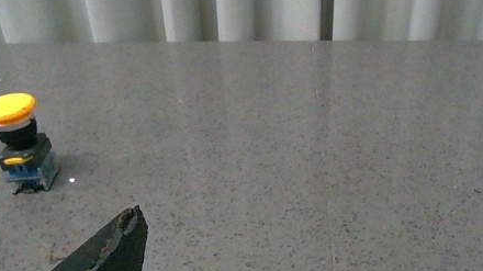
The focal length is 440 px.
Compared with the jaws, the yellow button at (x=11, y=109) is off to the left.
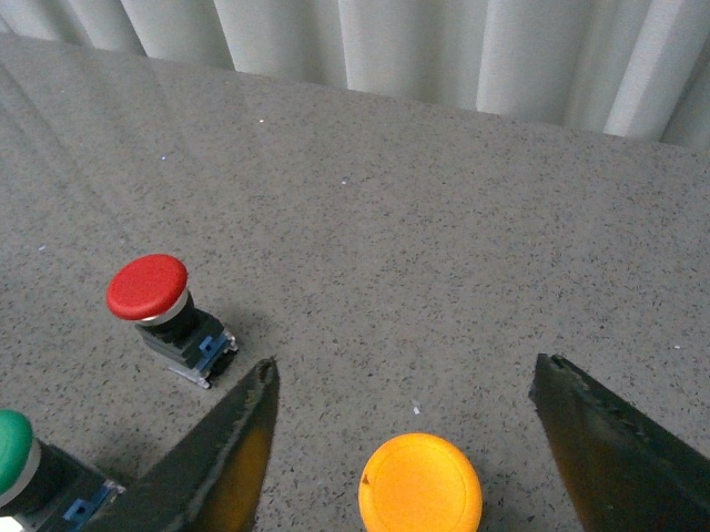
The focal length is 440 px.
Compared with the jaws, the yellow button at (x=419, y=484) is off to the right.
